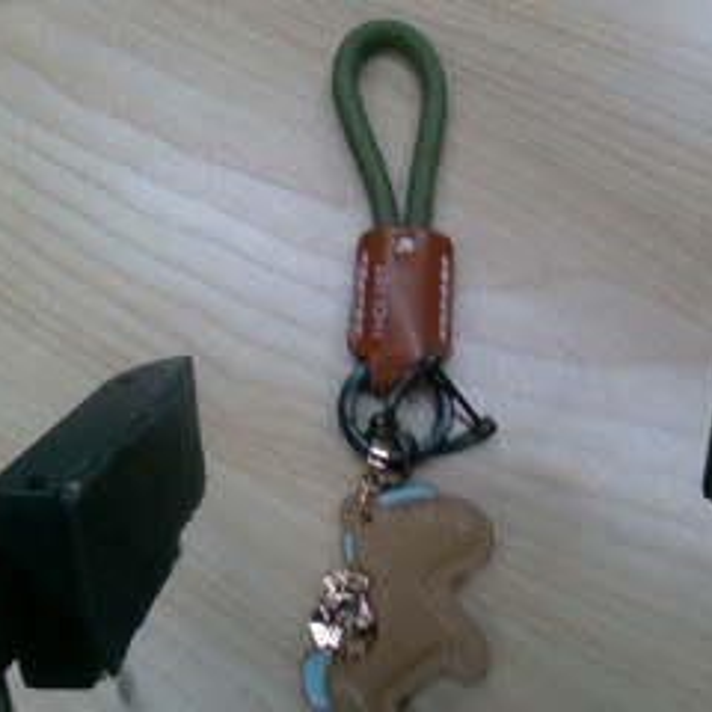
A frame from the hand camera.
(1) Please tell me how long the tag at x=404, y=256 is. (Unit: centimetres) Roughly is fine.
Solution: about 4 cm
